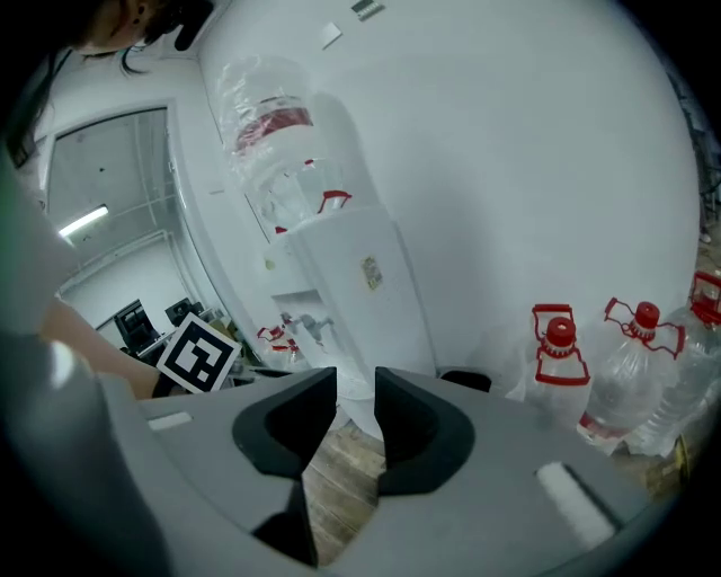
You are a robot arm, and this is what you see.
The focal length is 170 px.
Depth-wise, which is further back, the spot at (312, 276) or the spot at (443, 255)? -> spot at (443, 255)
Could you estimate how far the spot at (224, 365) is from the camera, in mm? Number only. -> 125
How far away does the spot at (408, 176) sit from the point where this was shot, in mm? Number only. -> 370
Depth to the spot at (382, 300), please. In mm, please. Number only. -> 364
